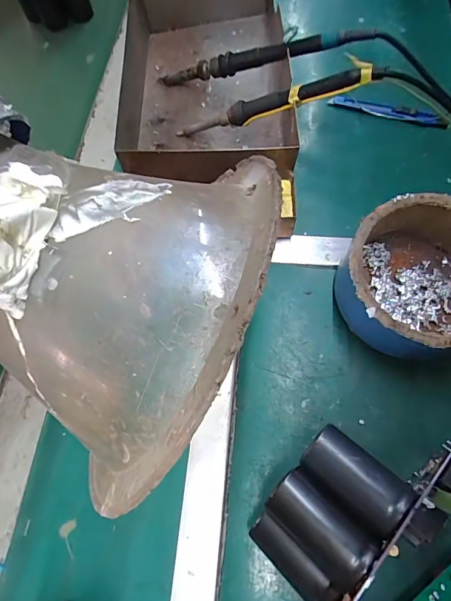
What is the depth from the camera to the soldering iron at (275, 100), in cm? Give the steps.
Edge pixels: (178, 137), (371, 63)
True size parallel to the image plane ≈ 19.6 cm
Size in pixels = √((371 − 178)² + (137 − 63)²) = 207 px
Focal length ≈ 370 px
Distance = focal length × true size / size in pixels = 370 × 19.6 / 207 = 35.0 cm
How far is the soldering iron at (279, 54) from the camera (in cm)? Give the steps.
Edge pixels: (159, 78), (376, 35)
True size parallel to the image plane ≈ 22.7 cm
Size in pixels = √((376 − 159)² + (78 − 35)²) = 221 px
Distance = focal length × true size / size in pixels = 370 × 22.7 / 221 = 38.0 cm
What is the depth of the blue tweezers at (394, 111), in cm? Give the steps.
Edge pixels: (328, 100), (447, 122)
True size parallel to the image plane ≈ 13.3 cm
Size in pixels = √((447 − 328)² + (122 − 100)²) = 121 px
Distance = focal length × true size / size in pixels = 370 × 13.3 / 121 = 40.7 cm
